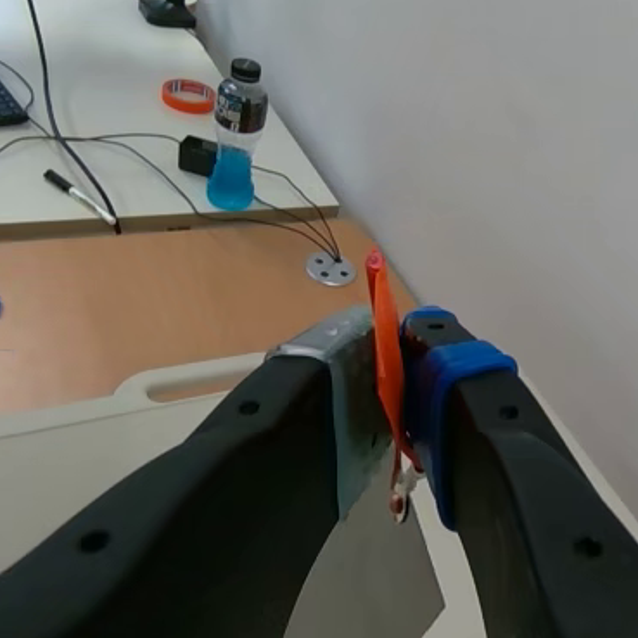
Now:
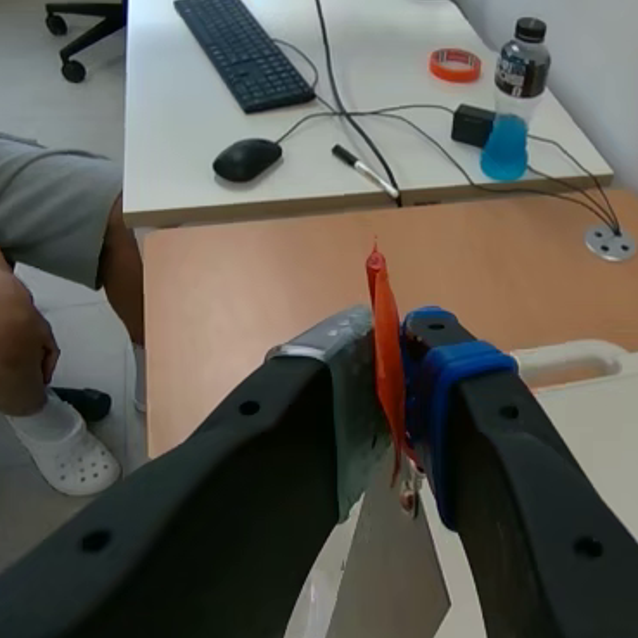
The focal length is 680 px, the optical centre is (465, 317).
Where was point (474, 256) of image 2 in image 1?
[194, 282]
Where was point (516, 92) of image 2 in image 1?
[234, 127]
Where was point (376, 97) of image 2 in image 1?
[98, 123]
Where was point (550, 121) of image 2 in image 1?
[279, 154]
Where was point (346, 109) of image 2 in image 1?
[62, 134]
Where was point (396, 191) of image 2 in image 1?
[114, 218]
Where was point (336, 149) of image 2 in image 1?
[48, 174]
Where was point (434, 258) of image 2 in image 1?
[151, 284]
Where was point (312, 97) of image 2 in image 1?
[24, 119]
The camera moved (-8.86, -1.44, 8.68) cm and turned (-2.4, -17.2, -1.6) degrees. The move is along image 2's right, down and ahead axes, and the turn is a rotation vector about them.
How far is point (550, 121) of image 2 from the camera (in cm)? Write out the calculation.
In image 1: (279, 154)
Lens distortion: small
Corrected for the turn = (279, 154) rotated by (2.4, 17.2, 1.6) degrees = (492, 127)
Parallax in x = 492 − 550 = -58 px
Pixels from centre = 492 − 465 = 27 px
Depth = (focal length × move right − pixels from centre × move ahead) ÷ parallax = (680 × (-8.86) − 27 × 8.68) ÷ (-58) = (-6024.8 − 234.36) ÷ (-58) = -6259.16 ÷ (-58) = 107.9 cm
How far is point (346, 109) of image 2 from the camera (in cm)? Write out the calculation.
In image 1: (62, 134)
Lens distortion: too large to triangulate
Depth ≈ 102.8 cm
